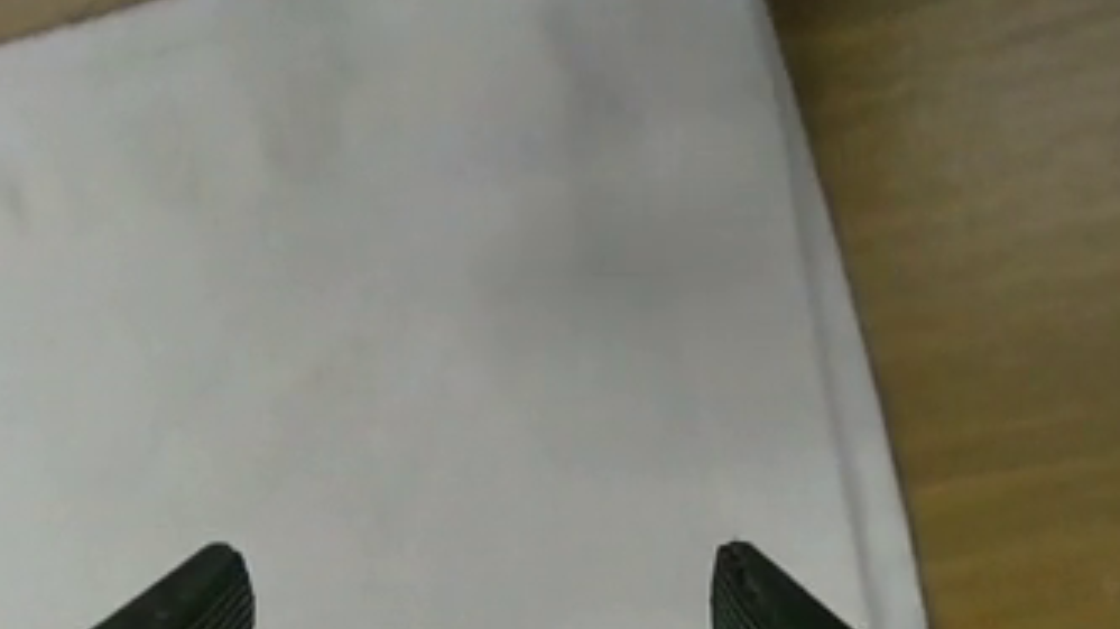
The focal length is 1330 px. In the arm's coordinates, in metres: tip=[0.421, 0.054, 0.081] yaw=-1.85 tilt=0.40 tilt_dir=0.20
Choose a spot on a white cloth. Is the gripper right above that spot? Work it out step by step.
White cloth: at (388, 260)
Spot straight below the gripper: (560, 337)
Gap right in the picture ≈ -0.026 m
Gap up in the picture ≈ 0.010 m
Picture right, in the arm's axes = (cos(yaw), sin(yaw)) = (cos(-1.85), sin(-1.85)) = (-0.276, -0.961)
Picture up, in the arm's axes = (-sin(yaw), cos(yaw)) = (0.961, -0.276)
Move = gap right · picture right + gap up · picture up = -0.026 · (-0.276, -0.961) + 0.010 · (0.961, -0.276) = (0.017, 0.022) m
New position = tip + move = (0.421, 0.054) + (0.017, 0.022) = (0.438, 0.076) m
Length of the move = √(0.017² + 0.022²) = 0.028 m
Lined up (within 0.02 m)? 0.028 ≥ 0.02, so no
